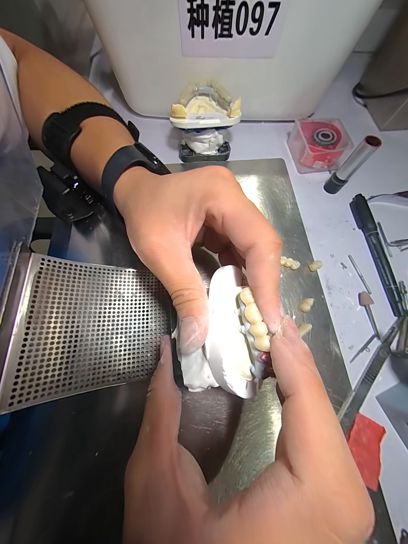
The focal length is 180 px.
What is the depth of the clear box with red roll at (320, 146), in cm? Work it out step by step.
Opposite edges: (287, 145), (353, 145)
Real size across the line of sight ≈ 8.5 cm
Size in pixels = 353 − 287 = 66 px
Distance = focal length × real size ÷ size in pixels = 180 × 8.5 ÷ 66 = 23.2 cm
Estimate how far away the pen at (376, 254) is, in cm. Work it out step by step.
Opposite edges: (355, 196), (403, 316)
Real size across the line of sight ≈ 14.1 cm
Size in pixels = √((403 − 355)² + (316 − 196)²) = 129 px
Distance = focal length × real size ÷ size in pixels = 180 × 14.1 ÷ 129 = 19.7 cm
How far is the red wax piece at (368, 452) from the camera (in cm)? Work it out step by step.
Opposite edges: (375, 421), (366, 487)
Real size across the line of sight ≈ 5.1 cm
Size in pixels = √((375 − 366)² + (487 − 421)²) = 67 px
Distance = focal length × real size ÷ size in pixels = 180 × 5.1 ÷ 67 = 13.7 cm
